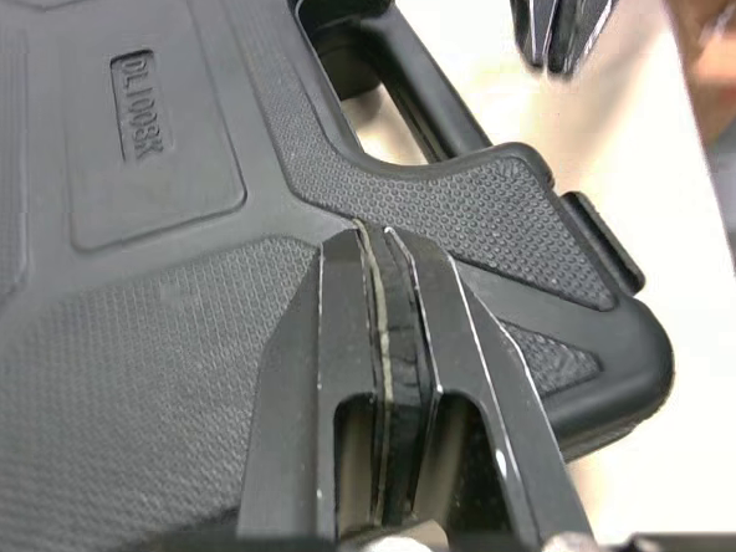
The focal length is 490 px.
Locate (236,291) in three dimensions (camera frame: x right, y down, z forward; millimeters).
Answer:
(-28, 3, 104)

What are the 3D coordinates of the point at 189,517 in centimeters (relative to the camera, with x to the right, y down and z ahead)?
(-3.0, 4.1, 8.2)

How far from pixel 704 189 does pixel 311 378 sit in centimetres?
17.8

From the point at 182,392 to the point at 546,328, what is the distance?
0.073 m

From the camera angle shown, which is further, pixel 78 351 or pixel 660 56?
pixel 660 56

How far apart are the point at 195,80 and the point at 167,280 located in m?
0.065

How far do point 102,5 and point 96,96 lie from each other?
1.71 inches

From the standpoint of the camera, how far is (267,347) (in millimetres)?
66

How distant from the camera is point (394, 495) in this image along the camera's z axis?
66 mm

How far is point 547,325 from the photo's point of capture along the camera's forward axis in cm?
10.1

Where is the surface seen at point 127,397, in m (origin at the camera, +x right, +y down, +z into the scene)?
(-0.046, 0.023, 0.094)

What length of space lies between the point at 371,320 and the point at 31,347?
0.261 ft

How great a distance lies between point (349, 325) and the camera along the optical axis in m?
0.063

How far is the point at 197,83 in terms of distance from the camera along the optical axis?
0.452 feet

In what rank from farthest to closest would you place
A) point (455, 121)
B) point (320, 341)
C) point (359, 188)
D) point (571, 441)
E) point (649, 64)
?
point (649, 64), point (455, 121), point (359, 188), point (571, 441), point (320, 341)

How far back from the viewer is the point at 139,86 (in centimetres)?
13.8

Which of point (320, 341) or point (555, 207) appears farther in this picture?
point (555, 207)

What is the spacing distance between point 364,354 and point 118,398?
6.0 centimetres

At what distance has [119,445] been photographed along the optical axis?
89mm

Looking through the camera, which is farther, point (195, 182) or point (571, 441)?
point (195, 182)

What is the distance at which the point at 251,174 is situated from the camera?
12.0 cm

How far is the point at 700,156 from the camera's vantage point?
0.600 ft

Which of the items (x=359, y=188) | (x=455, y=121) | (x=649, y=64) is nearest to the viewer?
(x=359, y=188)
